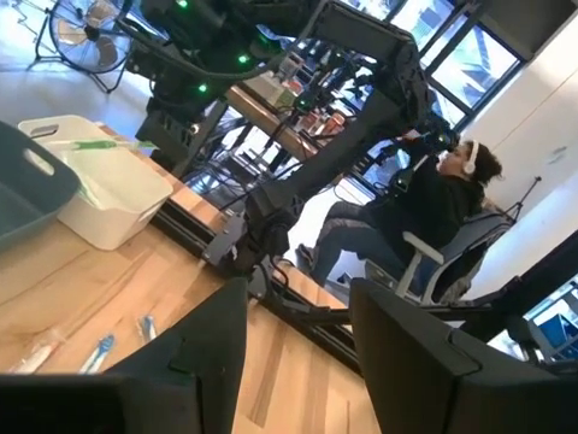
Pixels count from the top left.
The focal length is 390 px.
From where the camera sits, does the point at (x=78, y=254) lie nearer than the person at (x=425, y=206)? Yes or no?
yes
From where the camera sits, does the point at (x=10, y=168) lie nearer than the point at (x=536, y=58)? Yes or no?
yes
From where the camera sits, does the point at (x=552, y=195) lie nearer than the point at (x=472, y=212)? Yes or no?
no
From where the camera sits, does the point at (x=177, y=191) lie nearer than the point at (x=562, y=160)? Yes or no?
yes
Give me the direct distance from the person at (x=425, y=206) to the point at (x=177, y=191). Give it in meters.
1.53 m
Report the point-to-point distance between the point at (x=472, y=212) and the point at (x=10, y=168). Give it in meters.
2.00 m
